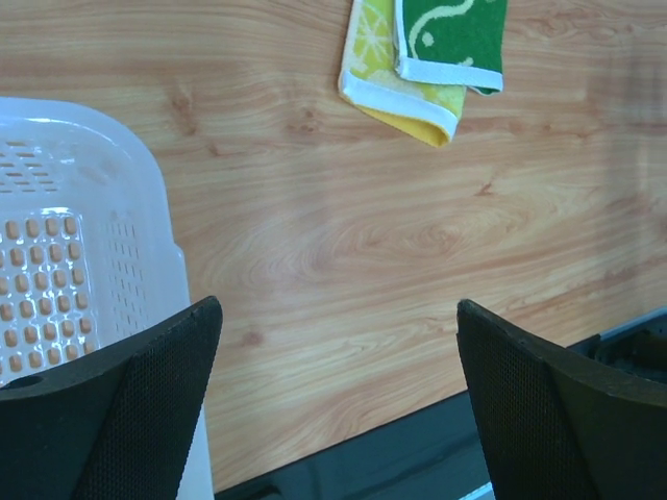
The depth gap between the spot at pixel 318,44 and the farther spot at pixel 460,386 is 0.109 m.
Looking through the camera, the spot at pixel 586,376 is about 0.079 m away.
A string stretched from the spot at pixel 460,386 to the spot at pixel 227,363 would measure 0.243 m.
